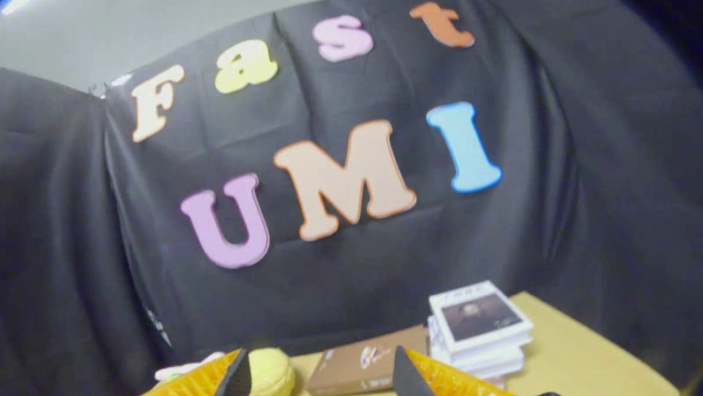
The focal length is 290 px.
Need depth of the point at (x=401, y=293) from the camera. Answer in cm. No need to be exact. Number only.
89
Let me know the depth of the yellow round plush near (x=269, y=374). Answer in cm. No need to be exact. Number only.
49
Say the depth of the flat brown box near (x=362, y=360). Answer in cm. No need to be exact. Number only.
54
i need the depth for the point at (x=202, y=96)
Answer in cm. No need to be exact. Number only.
101
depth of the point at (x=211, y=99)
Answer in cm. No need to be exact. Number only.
100
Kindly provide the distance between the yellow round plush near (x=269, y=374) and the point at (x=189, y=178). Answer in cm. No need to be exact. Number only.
84
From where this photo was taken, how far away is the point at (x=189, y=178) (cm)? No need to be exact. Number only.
98
